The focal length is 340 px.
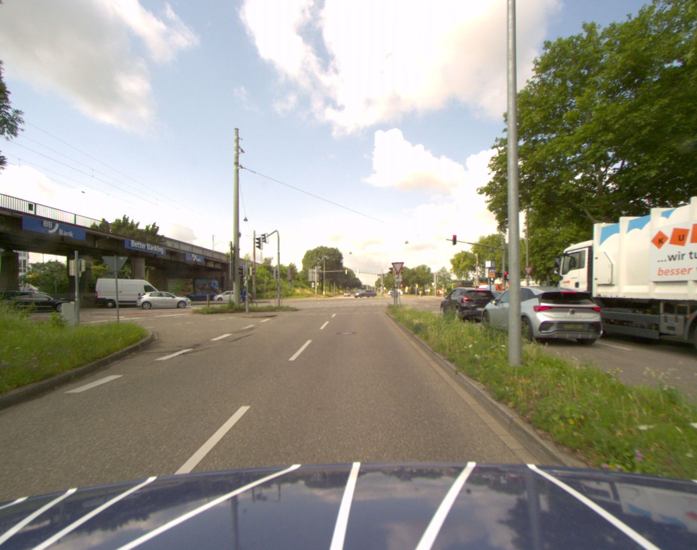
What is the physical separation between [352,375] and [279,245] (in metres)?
21.2

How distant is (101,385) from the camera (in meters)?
6.46

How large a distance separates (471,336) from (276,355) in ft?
16.4

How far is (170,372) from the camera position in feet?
23.8

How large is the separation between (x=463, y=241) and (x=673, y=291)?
19086mm

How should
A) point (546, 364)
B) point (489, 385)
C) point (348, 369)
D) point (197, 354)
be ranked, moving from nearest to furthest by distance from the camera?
1. point (489, 385)
2. point (546, 364)
3. point (348, 369)
4. point (197, 354)

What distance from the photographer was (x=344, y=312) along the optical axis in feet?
77.8

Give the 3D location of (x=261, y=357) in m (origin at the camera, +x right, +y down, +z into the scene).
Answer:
(-2.21, 2.13, 8.67)

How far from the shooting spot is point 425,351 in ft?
26.6

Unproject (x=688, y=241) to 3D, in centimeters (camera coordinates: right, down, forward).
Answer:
(723, -70, 707)

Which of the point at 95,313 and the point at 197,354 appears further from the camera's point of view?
the point at 95,313

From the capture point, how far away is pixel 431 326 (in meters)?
11.1

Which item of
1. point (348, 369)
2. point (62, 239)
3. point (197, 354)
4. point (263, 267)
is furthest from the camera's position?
point (263, 267)

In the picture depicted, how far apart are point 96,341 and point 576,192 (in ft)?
81.6

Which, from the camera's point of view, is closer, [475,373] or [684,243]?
[475,373]

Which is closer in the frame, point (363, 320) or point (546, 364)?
point (546, 364)

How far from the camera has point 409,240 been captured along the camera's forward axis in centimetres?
4467

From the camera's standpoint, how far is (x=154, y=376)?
23.2 feet

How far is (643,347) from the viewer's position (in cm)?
610

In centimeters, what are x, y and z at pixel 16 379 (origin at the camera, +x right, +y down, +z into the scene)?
(-553, 177, 575)

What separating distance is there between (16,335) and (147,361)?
16.5ft

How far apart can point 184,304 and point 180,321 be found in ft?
35.7

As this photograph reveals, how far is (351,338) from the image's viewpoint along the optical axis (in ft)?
36.7
